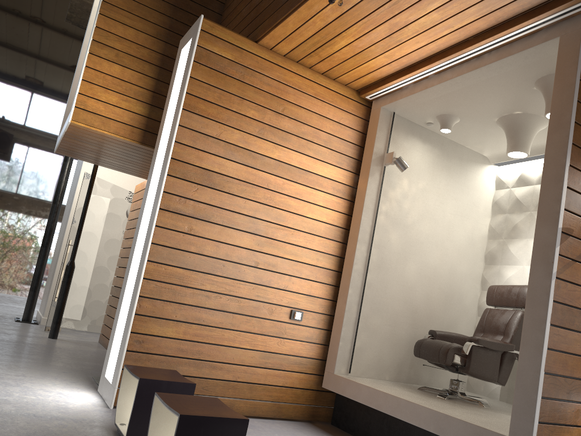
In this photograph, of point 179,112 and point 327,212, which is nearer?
point 179,112

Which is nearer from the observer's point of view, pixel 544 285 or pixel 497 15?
pixel 544 285

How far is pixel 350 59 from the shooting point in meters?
4.20

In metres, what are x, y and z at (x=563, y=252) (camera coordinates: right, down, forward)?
(1.56, 0.06, 2.88)

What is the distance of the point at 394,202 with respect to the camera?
470 cm

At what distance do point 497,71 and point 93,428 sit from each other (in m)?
3.67

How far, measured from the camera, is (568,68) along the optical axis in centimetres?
304

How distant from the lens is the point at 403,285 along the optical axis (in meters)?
4.74

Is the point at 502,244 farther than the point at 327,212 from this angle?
Yes

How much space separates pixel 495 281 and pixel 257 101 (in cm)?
300

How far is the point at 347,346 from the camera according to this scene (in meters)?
4.40

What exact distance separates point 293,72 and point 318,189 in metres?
1.05

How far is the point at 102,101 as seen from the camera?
15.6 ft

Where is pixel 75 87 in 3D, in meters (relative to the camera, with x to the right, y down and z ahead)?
(-2.56, -1.85, 5.98)

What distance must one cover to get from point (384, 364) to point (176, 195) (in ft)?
7.86

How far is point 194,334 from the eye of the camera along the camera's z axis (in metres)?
3.91

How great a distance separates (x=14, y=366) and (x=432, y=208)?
4093mm

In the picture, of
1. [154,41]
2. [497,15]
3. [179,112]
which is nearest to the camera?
[497,15]

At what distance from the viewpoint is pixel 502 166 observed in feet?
17.7

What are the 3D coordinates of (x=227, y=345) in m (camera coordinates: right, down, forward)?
(-0.50, 0.82, 4.04)

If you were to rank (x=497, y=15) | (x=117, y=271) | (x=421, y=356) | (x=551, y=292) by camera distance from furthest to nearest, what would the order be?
(x=117, y=271), (x=421, y=356), (x=497, y=15), (x=551, y=292)

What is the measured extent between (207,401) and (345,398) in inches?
83.1

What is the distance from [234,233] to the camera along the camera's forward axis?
4091 millimetres
